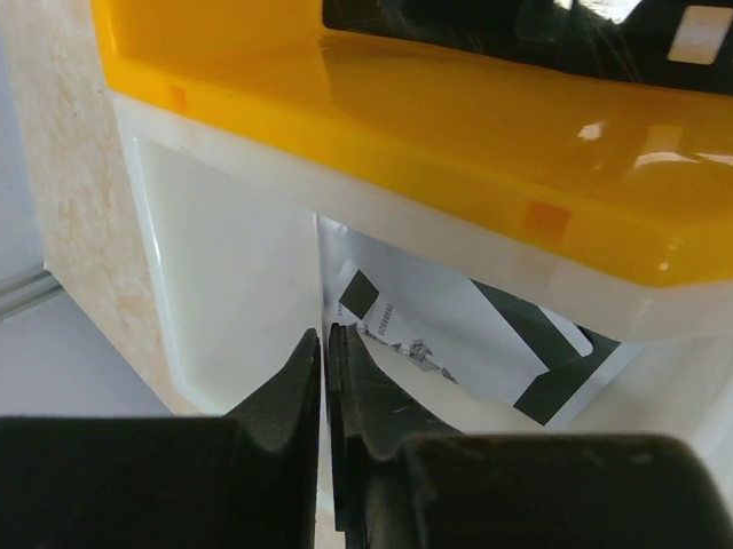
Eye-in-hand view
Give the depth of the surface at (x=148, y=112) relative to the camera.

12.6 cm

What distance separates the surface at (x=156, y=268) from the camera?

16.4 cm

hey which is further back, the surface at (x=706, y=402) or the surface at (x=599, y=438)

the surface at (x=706, y=402)

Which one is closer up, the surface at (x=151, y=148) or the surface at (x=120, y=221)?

the surface at (x=151, y=148)

